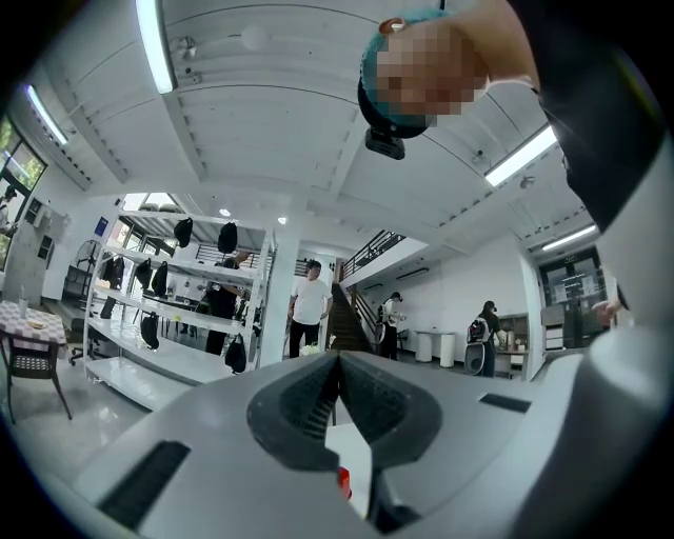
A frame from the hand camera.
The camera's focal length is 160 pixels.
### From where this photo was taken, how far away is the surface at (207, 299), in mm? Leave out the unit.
1686

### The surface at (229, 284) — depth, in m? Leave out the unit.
1.651

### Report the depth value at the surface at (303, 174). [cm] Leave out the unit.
185.2

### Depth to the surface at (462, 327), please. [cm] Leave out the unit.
277.5

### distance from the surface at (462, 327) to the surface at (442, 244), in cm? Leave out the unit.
186.9

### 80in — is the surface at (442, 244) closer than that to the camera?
No.

